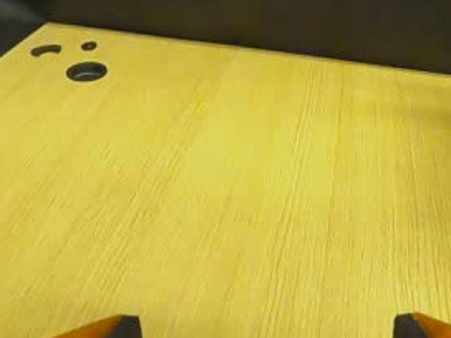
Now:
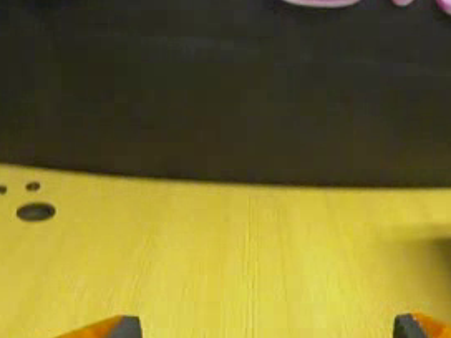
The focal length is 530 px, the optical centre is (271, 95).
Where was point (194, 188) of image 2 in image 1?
[258, 58]
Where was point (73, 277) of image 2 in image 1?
[111, 140]
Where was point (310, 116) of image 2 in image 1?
out of view
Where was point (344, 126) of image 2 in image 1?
[422, 3]
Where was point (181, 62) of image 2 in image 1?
out of view
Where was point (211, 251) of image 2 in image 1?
[262, 123]
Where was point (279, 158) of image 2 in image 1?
[350, 32]
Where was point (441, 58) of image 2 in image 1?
out of view
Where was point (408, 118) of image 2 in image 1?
out of view
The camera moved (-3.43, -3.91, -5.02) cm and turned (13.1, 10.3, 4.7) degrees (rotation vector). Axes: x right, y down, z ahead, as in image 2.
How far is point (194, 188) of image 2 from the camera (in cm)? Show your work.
Same point in image 1: (258, 58)
Lens distortion: too large to triangulate
Depth ≈ 77.2 cm
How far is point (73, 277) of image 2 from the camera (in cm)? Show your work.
Same point in image 1: (111, 140)
Lens distortion: too large to triangulate
Depth ≈ 52.9 cm
